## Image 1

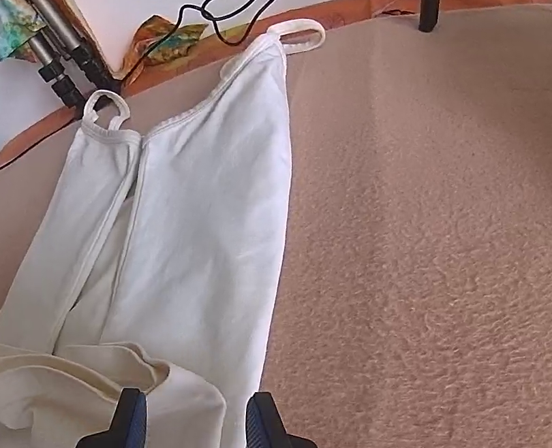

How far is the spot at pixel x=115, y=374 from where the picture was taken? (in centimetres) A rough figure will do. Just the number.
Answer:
16
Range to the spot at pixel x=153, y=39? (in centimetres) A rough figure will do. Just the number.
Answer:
43
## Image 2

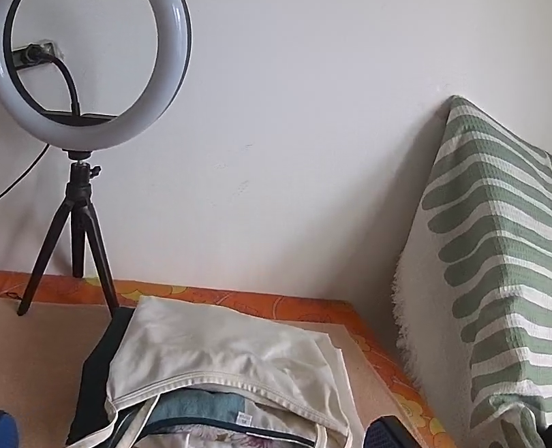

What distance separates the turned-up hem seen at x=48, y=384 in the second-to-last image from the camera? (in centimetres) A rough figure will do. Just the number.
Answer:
14
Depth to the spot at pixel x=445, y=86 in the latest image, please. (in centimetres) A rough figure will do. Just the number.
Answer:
66
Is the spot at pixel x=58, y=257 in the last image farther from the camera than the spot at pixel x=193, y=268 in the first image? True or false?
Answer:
True.
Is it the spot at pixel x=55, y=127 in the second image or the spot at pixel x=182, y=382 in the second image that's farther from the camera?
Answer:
spot at pixel x=55, y=127 in the second image
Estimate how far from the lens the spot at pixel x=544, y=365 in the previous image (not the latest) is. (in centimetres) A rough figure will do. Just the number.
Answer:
11
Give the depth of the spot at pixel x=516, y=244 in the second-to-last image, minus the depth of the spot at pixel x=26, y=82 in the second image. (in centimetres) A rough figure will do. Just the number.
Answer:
-32
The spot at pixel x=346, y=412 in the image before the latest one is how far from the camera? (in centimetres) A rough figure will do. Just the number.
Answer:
13
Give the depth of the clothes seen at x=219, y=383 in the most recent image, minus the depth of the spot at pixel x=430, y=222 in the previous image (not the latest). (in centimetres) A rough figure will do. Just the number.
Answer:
20
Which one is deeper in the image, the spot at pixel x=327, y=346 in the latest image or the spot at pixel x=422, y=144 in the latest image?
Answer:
spot at pixel x=422, y=144 in the latest image
